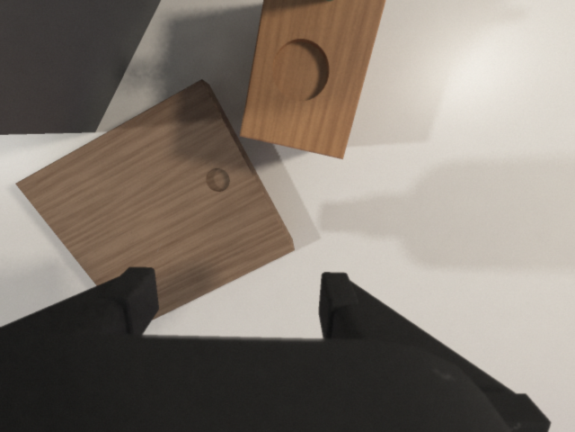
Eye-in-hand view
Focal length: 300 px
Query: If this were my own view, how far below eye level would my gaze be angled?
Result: 73°.
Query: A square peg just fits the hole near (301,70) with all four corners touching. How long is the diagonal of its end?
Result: 1.9 cm.
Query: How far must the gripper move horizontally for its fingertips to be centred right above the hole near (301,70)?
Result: 7.2 cm.
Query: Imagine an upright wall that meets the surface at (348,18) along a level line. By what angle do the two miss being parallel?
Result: 90°.
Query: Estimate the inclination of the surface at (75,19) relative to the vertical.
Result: 0°.
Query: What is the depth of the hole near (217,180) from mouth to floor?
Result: 0.3 cm.
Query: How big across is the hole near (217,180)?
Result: 1.1 cm.
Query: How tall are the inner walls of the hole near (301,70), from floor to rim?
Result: 0.4 cm.
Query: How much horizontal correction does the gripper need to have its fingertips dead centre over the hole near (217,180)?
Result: 3.1 cm.
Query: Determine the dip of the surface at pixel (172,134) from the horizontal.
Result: 0°.
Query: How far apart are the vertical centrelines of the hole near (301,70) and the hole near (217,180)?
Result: 5.5 cm.
